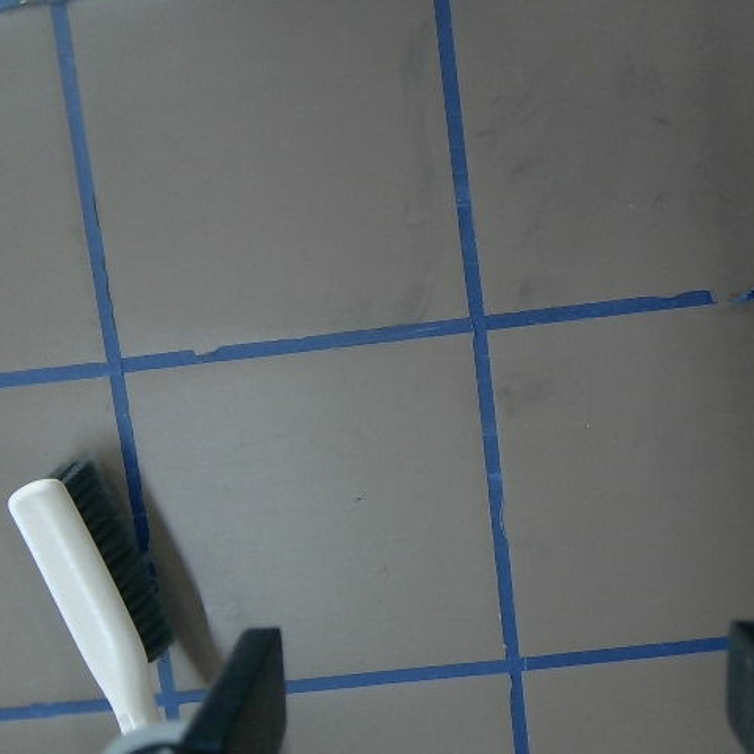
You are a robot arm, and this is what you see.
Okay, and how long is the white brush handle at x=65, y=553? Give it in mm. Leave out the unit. 170
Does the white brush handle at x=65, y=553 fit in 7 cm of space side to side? Yes.
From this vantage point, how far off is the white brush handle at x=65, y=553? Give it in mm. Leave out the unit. 443
